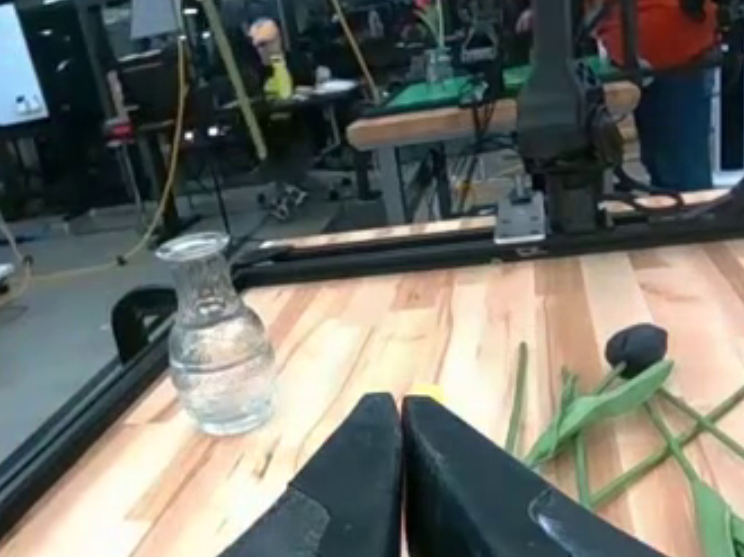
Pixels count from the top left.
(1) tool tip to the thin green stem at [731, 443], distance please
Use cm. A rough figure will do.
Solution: Roughly 35 centimeters.
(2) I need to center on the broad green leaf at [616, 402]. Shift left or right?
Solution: Right, no doubt.
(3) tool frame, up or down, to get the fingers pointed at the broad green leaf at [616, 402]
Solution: In the gripper's own frame, the vertical direction toward the broad green leaf at [616, 402] is down.
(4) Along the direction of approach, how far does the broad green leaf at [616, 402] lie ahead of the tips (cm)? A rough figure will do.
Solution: The broad green leaf at [616, 402] is 28 centimeters ahead.
